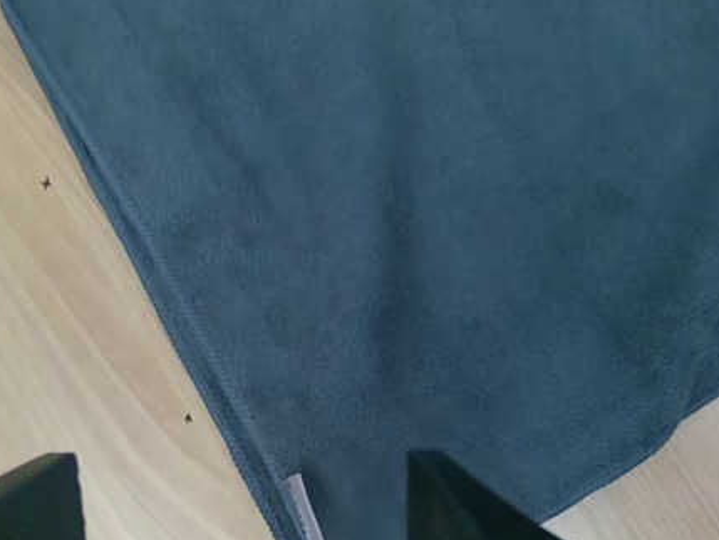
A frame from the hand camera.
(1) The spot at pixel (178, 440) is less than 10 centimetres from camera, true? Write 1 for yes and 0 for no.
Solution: 0
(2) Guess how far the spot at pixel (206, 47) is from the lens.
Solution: Roughly 29.2 centimetres from the viewpoint.
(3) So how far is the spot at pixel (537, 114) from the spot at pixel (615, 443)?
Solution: roughly 14.8 centimetres
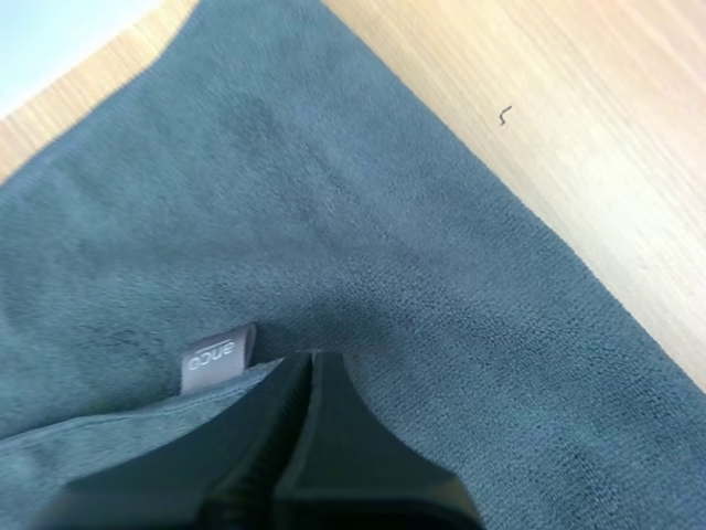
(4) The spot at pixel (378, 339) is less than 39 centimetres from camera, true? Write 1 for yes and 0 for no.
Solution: 1
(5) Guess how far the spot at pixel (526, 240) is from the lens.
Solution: Roughly 17.1 centimetres from the viewpoint.
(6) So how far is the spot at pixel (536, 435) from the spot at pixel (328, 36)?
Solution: roughly 18.7 centimetres
